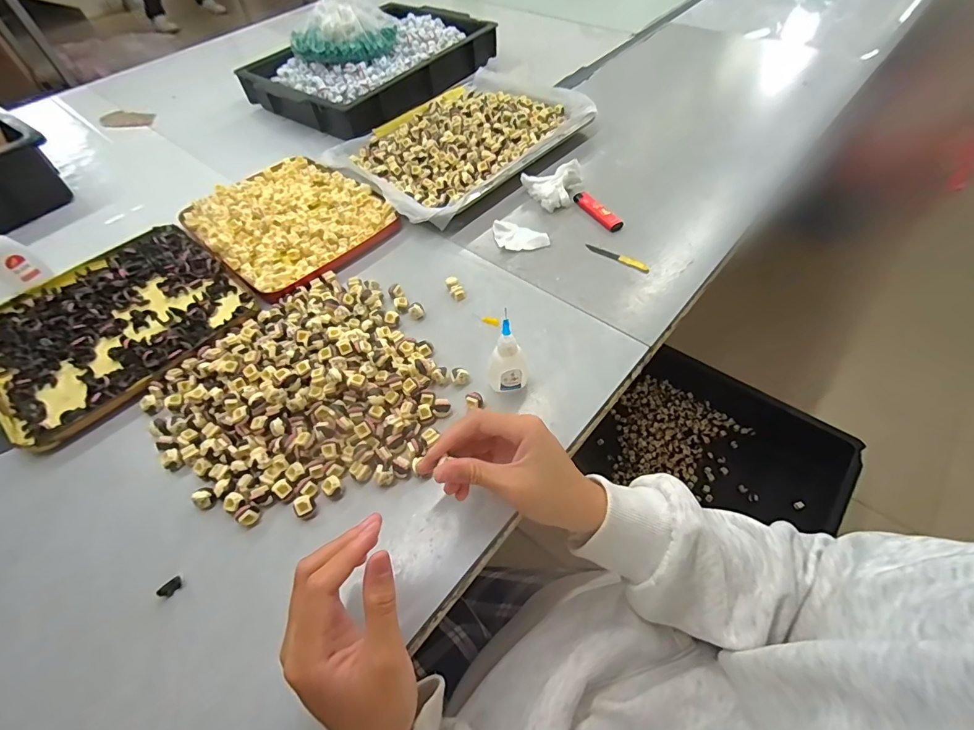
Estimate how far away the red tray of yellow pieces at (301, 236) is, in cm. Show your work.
Endpoints: (231, 270), (368, 185)
Real span ~ 20.8 cm
Span in the image = sqrt((368 - 231)**2 + (270 - 185)**2) = 161 px
Focal length ~ 450 px
Distance = focal length * real span / span in the image = 450 * 20.8 / 161 = 58.1 cm
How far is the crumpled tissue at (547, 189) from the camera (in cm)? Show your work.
Endpoints: (522, 186), (580, 169)
Real span ~ 8.0 cm
Span in the image = sqrt((580 - 522)**2 + (186 - 169)**2) = 60 px
Distance = focal length * real span / span in the image = 450 * 8.0 / 60 = 60.0 cm
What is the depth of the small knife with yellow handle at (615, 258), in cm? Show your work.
Endpoints: (586, 244), (649, 270)
Real span ~ 7.9 cm
Span in the image = sqrt((649 - 586)**2 + (270 - 244)**2) = 68 px
Distance = focal length * real span / span in the image = 450 * 7.9 / 68 = 52.3 cm
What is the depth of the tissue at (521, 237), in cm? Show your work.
Endpoints: (491, 227), (549, 245)
Real span ~ 7.4 cm
Span in the image = sqrt((549 - 491)**2 + (245 - 227)**2) = 61 px
Distance = focal length * real span / span in the image = 450 * 7.4 / 61 = 54.6 cm
